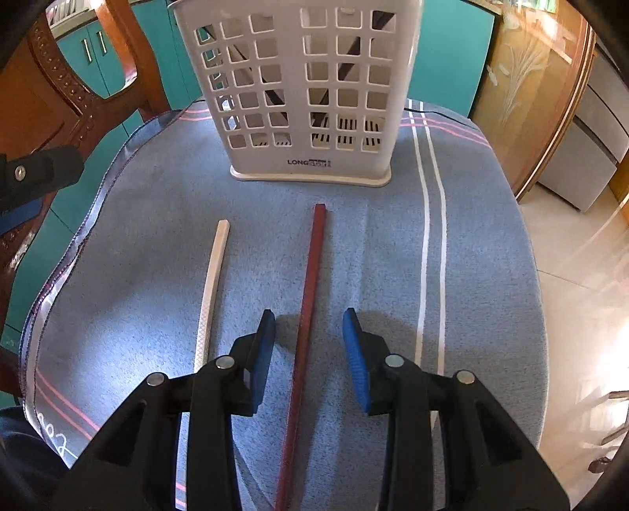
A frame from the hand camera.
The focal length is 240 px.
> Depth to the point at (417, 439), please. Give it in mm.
45 mm
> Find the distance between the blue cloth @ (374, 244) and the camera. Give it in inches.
5.8 in
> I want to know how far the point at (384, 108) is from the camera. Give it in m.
0.122 m
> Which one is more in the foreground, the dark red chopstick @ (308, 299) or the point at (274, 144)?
the dark red chopstick @ (308, 299)
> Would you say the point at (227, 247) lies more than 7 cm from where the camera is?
yes
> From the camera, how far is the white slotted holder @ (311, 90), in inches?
4.8 in
